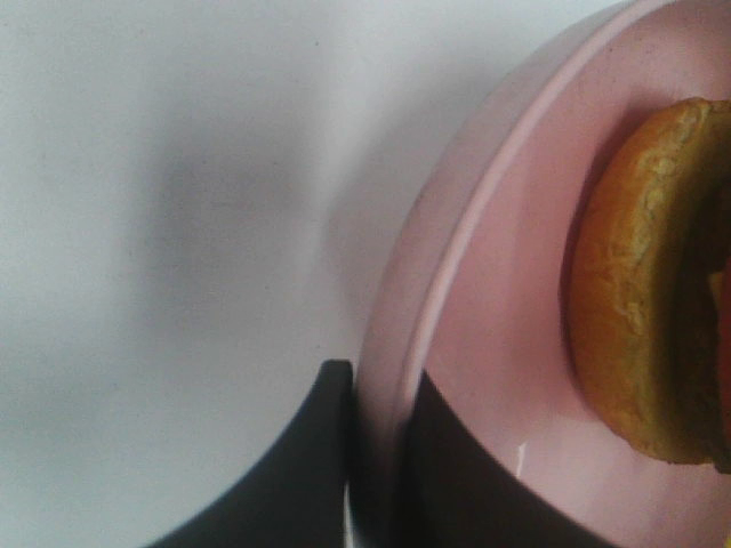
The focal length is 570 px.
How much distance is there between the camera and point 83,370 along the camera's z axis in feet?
0.48

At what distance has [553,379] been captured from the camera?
0.15 m

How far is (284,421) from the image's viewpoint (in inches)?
7.02

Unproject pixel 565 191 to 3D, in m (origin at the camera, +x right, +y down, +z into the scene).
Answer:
(0.051, -0.015, 0.146)

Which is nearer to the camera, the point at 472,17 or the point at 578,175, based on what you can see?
the point at 578,175

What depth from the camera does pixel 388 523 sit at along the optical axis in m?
0.09

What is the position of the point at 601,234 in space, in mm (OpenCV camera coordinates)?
(59, -4, 145)

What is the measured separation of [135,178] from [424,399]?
0.325ft

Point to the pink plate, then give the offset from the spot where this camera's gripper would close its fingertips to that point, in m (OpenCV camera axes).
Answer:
(480, 297), offset (0.026, -0.021, 0.012)

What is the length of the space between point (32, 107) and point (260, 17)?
0.214ft

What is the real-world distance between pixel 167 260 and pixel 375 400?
0.09 metres

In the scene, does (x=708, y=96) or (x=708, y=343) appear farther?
(x=708, y=96)

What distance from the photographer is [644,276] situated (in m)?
0.14

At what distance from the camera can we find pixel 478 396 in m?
0.13

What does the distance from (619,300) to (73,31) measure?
0.15 meters

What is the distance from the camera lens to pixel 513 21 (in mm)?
217

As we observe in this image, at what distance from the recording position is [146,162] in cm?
15.2

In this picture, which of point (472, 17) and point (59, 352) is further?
point (472, 17)

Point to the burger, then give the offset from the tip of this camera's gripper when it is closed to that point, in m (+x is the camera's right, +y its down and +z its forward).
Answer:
(650, 285), offset (0.068, -0.023, 0.017)
